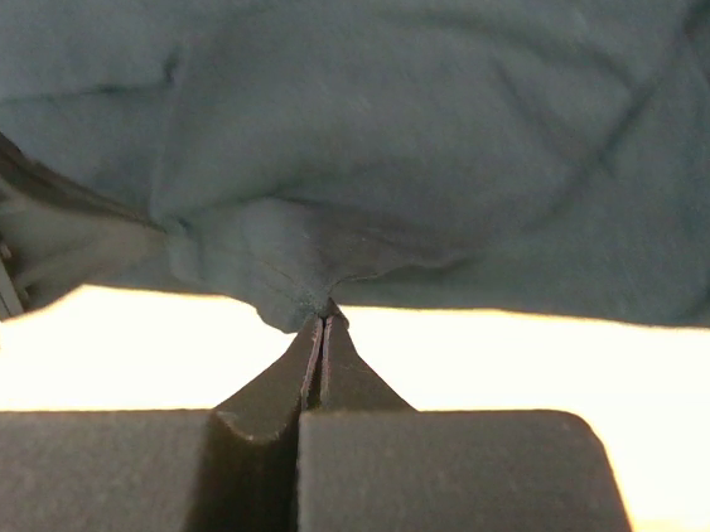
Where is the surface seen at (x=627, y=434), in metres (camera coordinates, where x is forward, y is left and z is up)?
(0.253, -0.138, -0.085)

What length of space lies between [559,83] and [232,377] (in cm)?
24.7

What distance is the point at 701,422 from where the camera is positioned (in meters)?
0.24

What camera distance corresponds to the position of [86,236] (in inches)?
9.01

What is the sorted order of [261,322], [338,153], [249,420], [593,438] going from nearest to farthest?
[593,438]
[249,420]
[338,153]
[261,322]

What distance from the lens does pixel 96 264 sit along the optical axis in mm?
244

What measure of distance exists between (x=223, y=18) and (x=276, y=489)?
9.69 inches

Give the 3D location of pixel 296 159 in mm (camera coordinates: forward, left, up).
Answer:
(241, 28, 52)

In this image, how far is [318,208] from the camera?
25.4 cm

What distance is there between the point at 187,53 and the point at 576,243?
212 mm

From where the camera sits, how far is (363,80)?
0.23m

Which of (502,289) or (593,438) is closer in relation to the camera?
(593,438)

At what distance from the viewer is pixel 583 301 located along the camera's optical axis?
0.757 ft

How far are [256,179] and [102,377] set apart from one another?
210mm

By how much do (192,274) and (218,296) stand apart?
0.079 feet

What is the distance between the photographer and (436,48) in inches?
8.45

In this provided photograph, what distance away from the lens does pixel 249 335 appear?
303 millimetres

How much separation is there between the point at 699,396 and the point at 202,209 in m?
0.26

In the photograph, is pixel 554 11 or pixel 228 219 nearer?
pixel 554 11

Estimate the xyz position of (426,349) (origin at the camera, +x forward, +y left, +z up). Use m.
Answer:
(0.271, -0.039, -0.046)

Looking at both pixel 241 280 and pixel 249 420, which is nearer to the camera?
pixel 249 420

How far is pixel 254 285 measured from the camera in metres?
0.28

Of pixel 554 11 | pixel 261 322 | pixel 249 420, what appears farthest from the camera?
pixel 261 322
